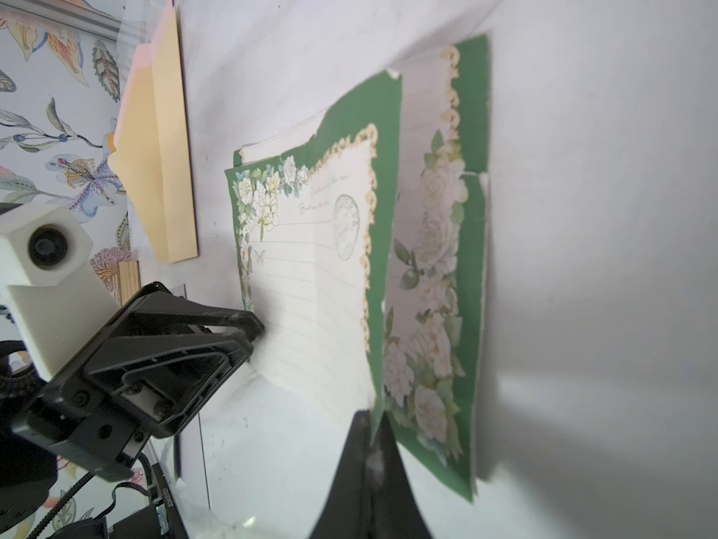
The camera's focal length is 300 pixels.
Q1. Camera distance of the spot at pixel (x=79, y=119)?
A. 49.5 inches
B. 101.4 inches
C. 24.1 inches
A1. C

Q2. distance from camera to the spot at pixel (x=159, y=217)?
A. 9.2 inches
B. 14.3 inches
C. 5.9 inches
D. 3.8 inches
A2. B

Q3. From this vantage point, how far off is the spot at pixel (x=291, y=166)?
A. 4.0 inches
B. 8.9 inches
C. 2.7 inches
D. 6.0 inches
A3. D

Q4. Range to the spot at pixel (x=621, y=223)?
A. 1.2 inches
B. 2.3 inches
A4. B

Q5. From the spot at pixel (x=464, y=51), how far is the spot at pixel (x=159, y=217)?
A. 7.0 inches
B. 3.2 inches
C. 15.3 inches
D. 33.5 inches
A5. C

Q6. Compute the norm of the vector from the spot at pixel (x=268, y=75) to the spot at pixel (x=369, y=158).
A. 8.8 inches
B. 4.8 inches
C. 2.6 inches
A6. B

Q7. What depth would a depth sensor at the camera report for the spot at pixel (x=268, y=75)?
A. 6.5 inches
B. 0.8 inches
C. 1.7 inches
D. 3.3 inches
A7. A

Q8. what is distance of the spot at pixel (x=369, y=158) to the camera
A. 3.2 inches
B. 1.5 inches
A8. A

